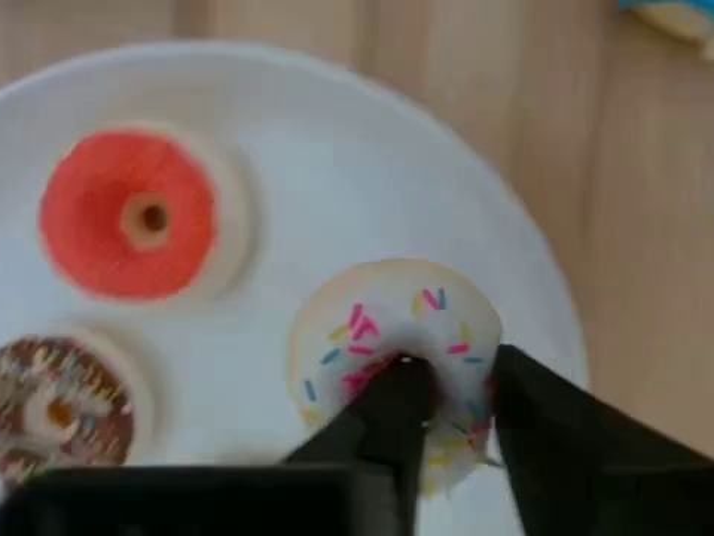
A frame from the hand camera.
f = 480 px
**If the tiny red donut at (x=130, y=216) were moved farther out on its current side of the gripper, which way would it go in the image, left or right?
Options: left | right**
left

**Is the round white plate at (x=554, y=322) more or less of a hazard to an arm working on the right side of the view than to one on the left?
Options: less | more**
more

